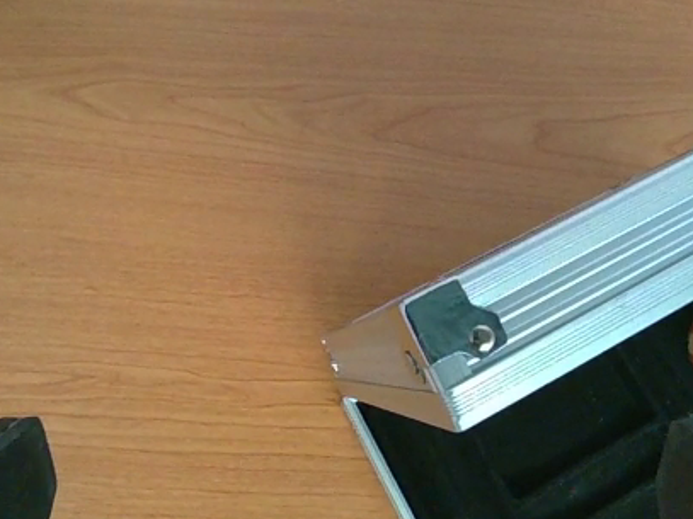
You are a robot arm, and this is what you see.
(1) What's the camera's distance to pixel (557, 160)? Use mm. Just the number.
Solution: 432
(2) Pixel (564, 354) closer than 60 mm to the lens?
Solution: Nope
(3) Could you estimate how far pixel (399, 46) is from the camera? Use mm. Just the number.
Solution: 454
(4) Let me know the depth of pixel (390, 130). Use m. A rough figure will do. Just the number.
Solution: 0.43
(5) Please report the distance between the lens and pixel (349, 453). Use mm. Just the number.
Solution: 369
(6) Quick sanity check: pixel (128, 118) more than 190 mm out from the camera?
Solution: Yep
